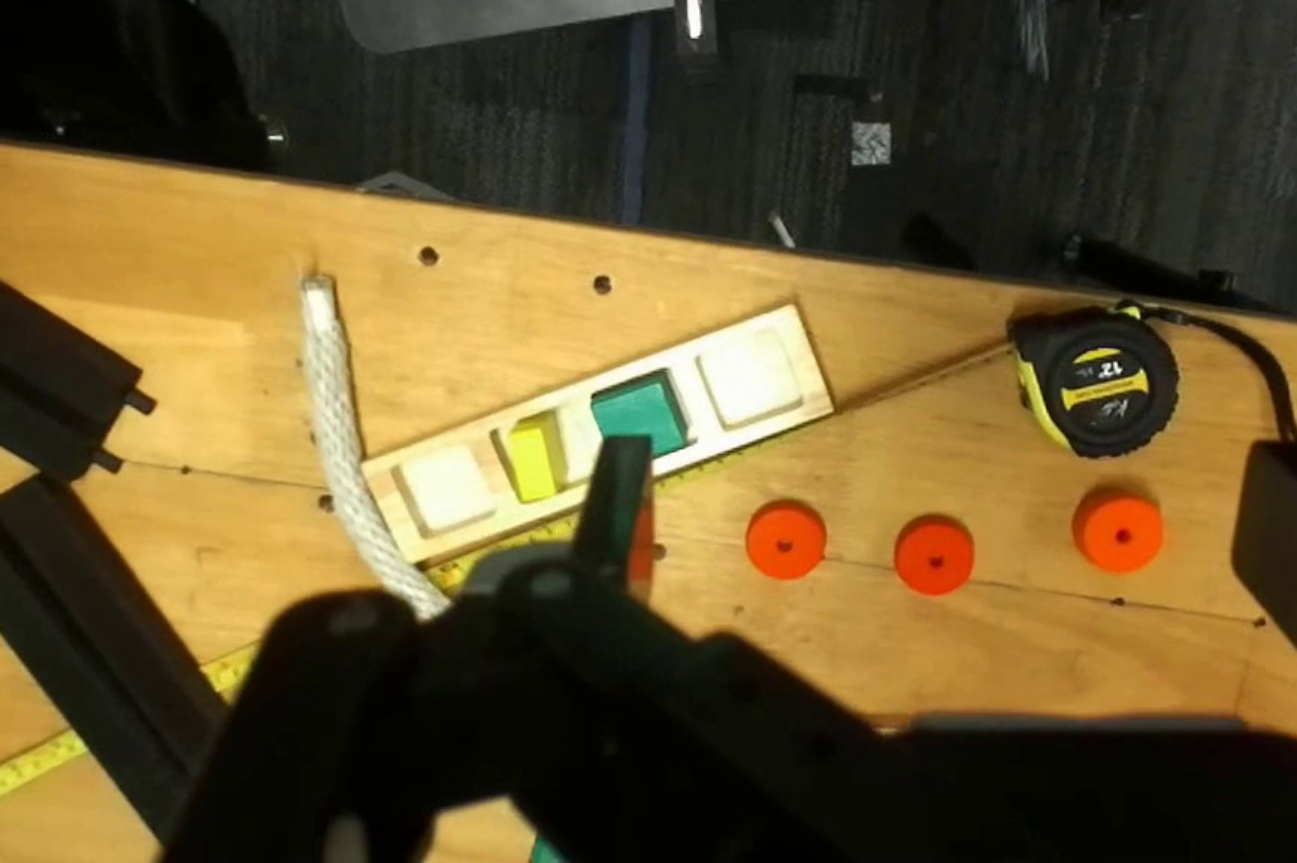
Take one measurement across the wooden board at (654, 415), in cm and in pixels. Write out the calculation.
Real size ≈ 21.1 cm
Edge pixels: (384, 516), (812, 357)
Apparent size = √((812 − 384)² + (516 − 357)²) = 457 px
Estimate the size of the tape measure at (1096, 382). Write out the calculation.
Real size ≈ 6.5 cm
Edge pixels: (1021, 393), (1178, 372)
Apparent size = √((1178 − 1021)² + (393 − 372)²) = 158 px
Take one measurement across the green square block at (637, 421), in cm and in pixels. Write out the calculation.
Real size ≈ 3.6 cm
Edge pixels: (603, 434), (679, 406)
Apparent size = √((679 − 603)² + (434 − 406)²) = 81 px
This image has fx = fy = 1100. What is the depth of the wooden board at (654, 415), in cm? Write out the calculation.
Distance = focal length × real size ÷ apparent size = 1100 × 21.1 ÷ 457 = 50.8 cm
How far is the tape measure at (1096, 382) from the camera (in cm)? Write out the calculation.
Distance = focal length × real size ÷ apparent size = 1100 × 6.5 ÷ 158 = 45.3 cm
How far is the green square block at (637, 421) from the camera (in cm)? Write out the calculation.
Distance = focal length × real size ÷ apparent size = 1100 × 3.6 ÷ 81 = 48.9 cm
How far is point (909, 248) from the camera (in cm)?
137.9
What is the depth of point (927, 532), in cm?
50.7
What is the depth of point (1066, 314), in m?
0.486
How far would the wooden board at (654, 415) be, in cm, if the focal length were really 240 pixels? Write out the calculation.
Distance = focal length × real size ÷ apparent size = 240 × 21.1 ÷ 457 = 11.1 cm
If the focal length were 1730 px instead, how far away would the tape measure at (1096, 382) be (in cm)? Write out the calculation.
Distance = focal length × real size ÷ apparent size = 1730 × 6.5 ÷ 158 = 71.2 cm
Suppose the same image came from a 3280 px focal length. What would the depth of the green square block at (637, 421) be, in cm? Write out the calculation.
Distance = focal length × real size ÷ apparent size = 3280 × 3.6 ÷ 81 = 145.8 cm
